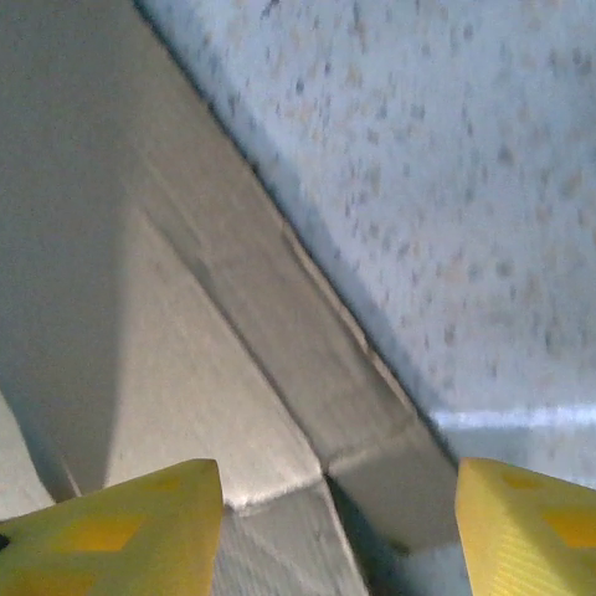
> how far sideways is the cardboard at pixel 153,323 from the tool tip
Left: 66 mm.
